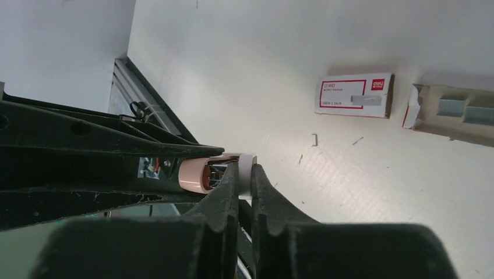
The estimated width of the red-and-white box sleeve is 3.8 centimetres.
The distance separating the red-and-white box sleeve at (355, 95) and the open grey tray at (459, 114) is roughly 7.7 centimetres.
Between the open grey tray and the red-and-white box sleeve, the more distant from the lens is the red-and-white box sleeve.
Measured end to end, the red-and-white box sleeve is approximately 6.8 centimetres.
